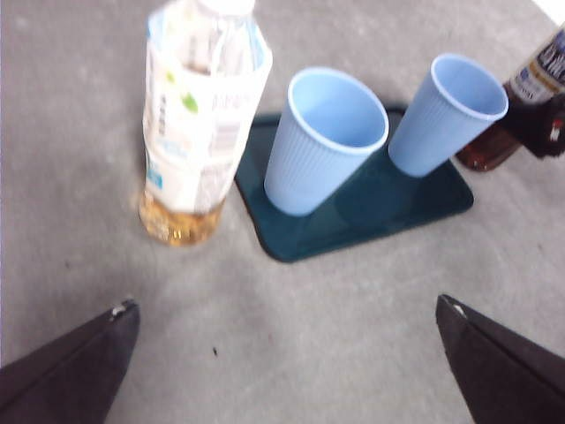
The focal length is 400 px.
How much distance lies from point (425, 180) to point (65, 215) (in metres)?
0.377

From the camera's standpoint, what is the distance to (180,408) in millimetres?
279

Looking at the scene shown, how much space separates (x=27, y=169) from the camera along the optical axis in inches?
12.83

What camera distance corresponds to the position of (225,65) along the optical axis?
0.697 feet

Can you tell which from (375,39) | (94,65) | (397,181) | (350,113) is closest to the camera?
(350,113)

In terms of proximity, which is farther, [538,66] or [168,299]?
[538,66]

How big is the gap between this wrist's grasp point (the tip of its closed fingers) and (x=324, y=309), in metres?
0.239

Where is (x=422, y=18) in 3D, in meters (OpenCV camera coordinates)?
(0.229, -0.334, 0.692)

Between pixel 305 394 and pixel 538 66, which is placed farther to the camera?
pixel 538 66

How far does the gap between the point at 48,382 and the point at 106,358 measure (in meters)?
0.021

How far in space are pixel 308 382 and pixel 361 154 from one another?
7.20 inches

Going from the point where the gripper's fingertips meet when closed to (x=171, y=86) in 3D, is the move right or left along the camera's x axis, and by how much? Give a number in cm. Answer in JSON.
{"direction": "left", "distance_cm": 6.1}

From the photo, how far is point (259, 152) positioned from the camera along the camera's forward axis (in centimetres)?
41.1

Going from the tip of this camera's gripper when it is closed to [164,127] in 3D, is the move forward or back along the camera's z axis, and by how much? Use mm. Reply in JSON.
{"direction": "forward", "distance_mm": 108}

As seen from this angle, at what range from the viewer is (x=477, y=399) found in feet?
0.329

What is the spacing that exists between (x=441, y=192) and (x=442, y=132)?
0.095 m

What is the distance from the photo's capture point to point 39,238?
0.303 metres

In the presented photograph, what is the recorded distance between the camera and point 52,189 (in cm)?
32.5

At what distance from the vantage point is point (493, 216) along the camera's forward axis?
0.493 m

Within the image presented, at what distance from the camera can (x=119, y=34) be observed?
17.05 inches

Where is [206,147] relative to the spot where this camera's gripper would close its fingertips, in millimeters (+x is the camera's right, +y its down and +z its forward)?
(-50, -68, 115)

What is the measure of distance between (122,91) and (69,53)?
2.57 inches

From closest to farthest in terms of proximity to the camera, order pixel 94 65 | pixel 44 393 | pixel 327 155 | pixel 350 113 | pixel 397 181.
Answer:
1. pixel 44 393
2. pixel 327 155
3. pixel 350 113
4. pixel 94 65
5. pixel 397 181

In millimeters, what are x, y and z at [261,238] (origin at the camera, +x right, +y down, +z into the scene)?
(-25, 23, 363)

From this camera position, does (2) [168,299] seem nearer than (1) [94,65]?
Yes

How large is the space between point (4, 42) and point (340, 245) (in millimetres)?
372

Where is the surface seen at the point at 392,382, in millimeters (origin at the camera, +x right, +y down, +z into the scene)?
(87, 144, 340)
